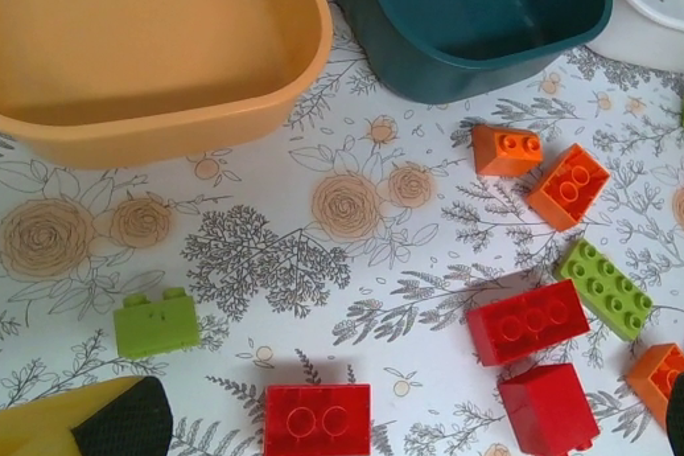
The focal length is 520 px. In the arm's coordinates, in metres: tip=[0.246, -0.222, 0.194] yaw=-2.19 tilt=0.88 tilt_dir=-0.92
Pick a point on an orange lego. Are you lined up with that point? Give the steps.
Orange lego: pixel (568, 189)
Spot straight below the gripper: (299, 406)
Error right in the image ≈ 0.160 m
Error up in the image ≈ 0.126 m
Image right, in the arm's axes = (cos(yaw), sin(yaw)) = (cos(-2.19), sin(-2.19)) = (-0.580, -0.814)
Image up, in the arm's axes = (-sin(yaw), cos(yaw)) = (0.814, -0.580)
Move = error right × image right + error up × image up = 0.160 × (-0.580, -0.814) + 0.126 × (0.814, -0.580) = (0.010, -0.203) m
Target = tip + move = (0.246, -0.222) + (0.010, -0.203) = (0.256, -0.425) m
Length of the move = √(0.010² + (-0.203)²) = 0.203 m
Lined up (within 0.02 m)? 0.203 ≥ 0.02, so no
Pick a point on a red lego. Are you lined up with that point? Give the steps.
Red lego: pixel (313, 420)
Spot straight below the gripper: (299, 406)
Error right in the image ≈ 0.007 m
Error up in the image ≈ -0.006 m
Image right, in the arm's axes = (cos(yaw), sin(yaw)) = (cos(-2.19), sin(-2.19)) = (-0.580, -0.814)
Image up, in the arm's axes = (-sin(yaw), cos(yaw)) = (0.814, -0.580)
Move = error right × image right + error up × image up = 0.007 × (-0.580, -0.814) + (-0.006) × (0.814, -0.580) = (-0.009, -0.002) m
Target = tip + move = (0.246, -0.222) + (-0.009, -0.002) = (0.237, -0.224) m
Length of the move = √((-0.009)² + (-0.002)²) = 0.009 m
Lined up (within 0.02 m)? 0.009 < 0.02, so yes
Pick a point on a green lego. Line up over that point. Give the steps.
Green lego: pixel (609, 294)
Spot straight below the gripper: (299, 406)
Error right in the image ≈ 0.188 m
Error up in the image ≈ 0.063 m
Image right, in the arm's axes = (cos(yaw), sin(yaw)) = (cos(-2.19), sin(-2.19)) = (-0.580, -0.814)
Image up, in the arm's axes = (-sin(yaw), cos(yaw)) = (0.814, -0.580)
Move = error right × image right + error up × image up = 0.188 × (-0.580, -0.814) + 0.063 × (0.814, -0.580) = (-0.058, -0.190) m
Target = tip + move = (0.246, -0.222) + (-0.058, -0.190) = (0.188, -0.412) m
Length of the move = √((-0.058)² + (-0.190)²) = 0.199 m
Lined up already (within 0.02 m)? 0.199 ≥ 0.02, so no
